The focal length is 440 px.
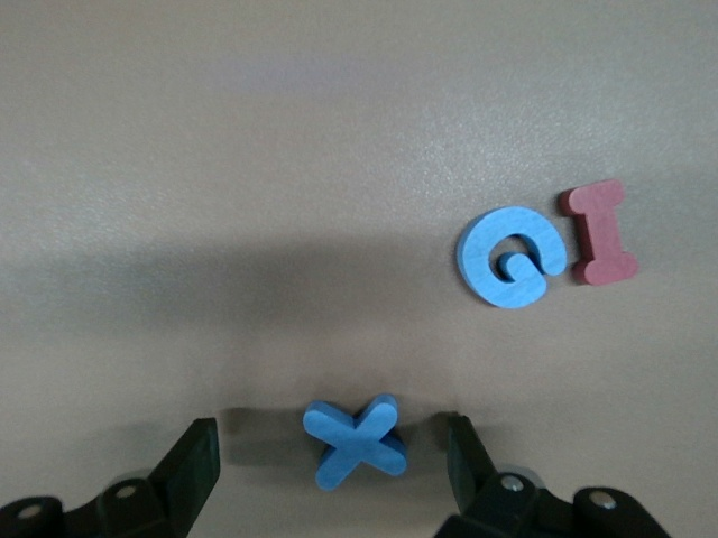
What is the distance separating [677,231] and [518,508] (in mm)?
103

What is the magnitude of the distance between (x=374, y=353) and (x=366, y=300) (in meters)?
0.018

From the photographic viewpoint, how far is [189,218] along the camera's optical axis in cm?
14.4

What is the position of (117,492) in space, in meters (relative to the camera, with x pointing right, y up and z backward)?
(-0.059, -0.054, -0.105)

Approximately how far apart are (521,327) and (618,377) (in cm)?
3.8

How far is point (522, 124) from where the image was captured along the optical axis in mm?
137

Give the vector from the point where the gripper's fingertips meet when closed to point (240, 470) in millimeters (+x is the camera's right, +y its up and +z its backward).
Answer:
(-32, -11, 11)

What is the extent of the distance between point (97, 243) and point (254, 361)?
6.6 centimetres

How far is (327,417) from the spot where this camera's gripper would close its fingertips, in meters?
0.026

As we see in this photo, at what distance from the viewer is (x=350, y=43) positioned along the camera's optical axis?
0.446 feet

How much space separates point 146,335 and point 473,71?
0.139 meters

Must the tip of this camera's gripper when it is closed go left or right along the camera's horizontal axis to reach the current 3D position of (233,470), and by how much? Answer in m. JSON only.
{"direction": "left", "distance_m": 0.034}

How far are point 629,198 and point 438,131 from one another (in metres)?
0.066

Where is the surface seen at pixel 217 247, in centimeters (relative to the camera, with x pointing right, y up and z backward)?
(-4.8, 0.8, -14.4)

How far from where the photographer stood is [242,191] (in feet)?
0.466

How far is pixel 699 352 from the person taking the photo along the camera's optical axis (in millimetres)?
144

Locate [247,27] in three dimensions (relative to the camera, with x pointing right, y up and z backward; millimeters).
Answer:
(-36, 77, -136)

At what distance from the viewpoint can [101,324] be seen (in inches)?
5.87

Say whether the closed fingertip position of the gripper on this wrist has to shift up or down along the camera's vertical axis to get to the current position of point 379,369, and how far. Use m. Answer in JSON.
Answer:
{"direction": "up", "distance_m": 0.026}

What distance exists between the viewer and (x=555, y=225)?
0.460ft

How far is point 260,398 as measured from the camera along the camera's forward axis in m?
0.150

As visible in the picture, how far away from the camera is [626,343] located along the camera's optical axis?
144 mm
